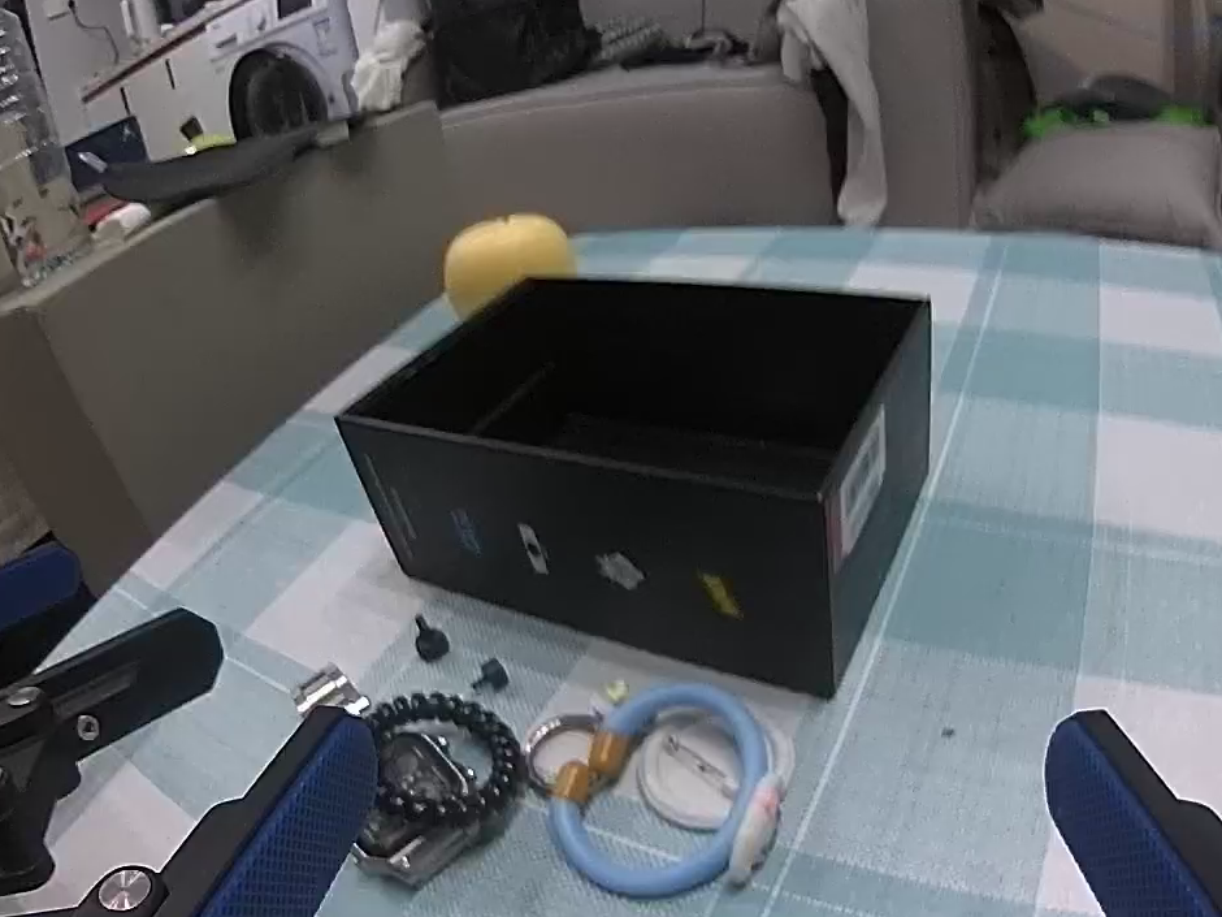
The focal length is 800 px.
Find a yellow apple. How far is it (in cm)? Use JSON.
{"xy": [521, 246], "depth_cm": 41.0}
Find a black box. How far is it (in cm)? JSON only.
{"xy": [688, 405], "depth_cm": 33.4}
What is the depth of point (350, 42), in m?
1.70
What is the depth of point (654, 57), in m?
1.53
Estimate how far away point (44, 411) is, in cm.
39.1
